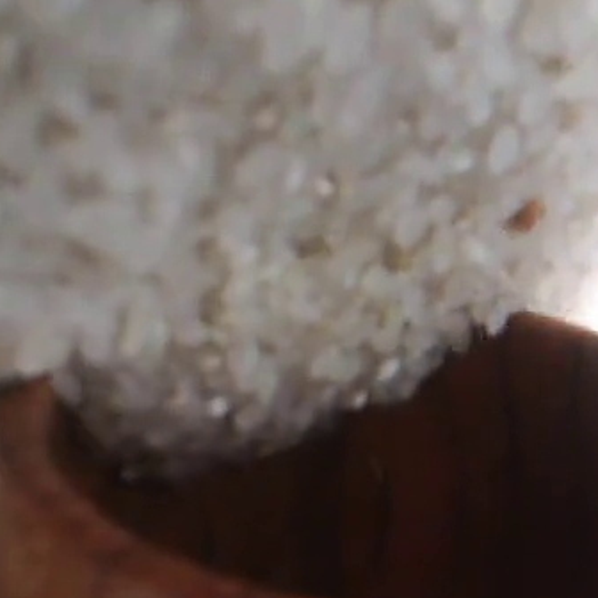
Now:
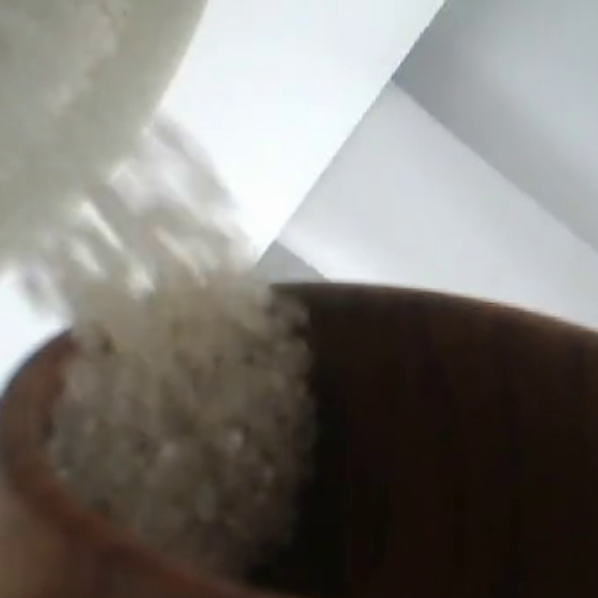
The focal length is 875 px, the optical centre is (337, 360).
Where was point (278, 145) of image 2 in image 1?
out of view
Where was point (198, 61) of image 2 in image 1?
out of view
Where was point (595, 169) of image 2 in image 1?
out of view
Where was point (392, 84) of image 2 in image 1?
out of view
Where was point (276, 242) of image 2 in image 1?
out of view
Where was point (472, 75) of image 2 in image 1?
out of view
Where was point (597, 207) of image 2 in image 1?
out of view
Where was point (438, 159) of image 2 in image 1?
out of view
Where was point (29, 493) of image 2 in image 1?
on the gripper
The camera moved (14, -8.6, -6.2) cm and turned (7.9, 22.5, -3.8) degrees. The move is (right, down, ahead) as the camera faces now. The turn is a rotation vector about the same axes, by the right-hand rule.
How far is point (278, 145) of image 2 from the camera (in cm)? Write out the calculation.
Same point in image 1: out of view, so can't triangulate
Depth by eye ≈ 32.3 cm
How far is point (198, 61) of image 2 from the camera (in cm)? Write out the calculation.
Same point in image 1: out of view, so can't triangulate
Depth by eye ≈ 24.8 cm
